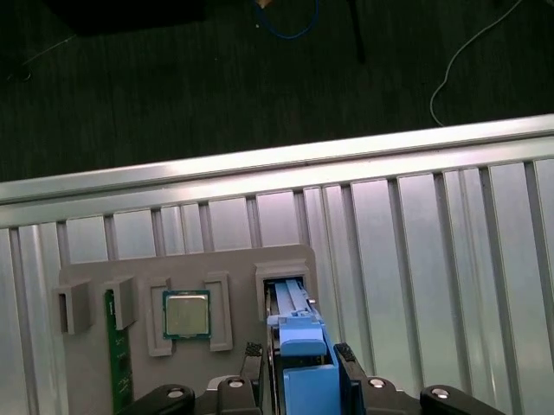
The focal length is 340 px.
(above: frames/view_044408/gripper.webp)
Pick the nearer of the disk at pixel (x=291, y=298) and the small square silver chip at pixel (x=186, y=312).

the disk

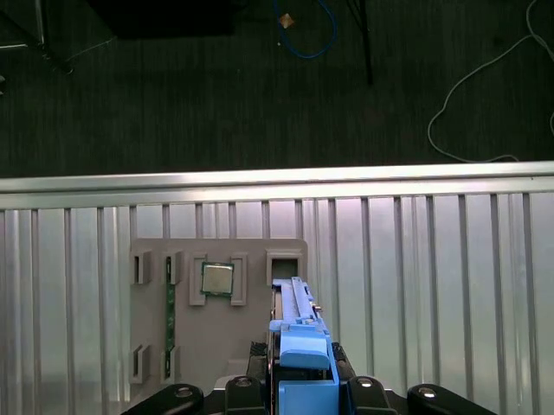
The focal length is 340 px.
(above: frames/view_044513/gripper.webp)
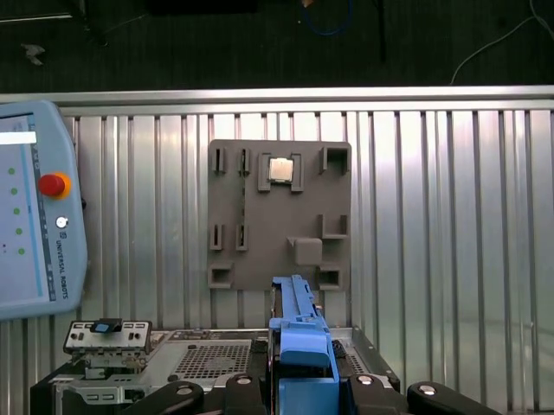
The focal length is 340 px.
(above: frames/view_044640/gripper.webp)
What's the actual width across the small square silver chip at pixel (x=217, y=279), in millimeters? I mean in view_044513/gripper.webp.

35mm

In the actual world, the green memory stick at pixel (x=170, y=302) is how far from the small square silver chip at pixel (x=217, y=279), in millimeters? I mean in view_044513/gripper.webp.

59mm

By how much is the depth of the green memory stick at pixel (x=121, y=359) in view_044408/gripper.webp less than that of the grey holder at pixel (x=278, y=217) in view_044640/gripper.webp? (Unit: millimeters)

239mm

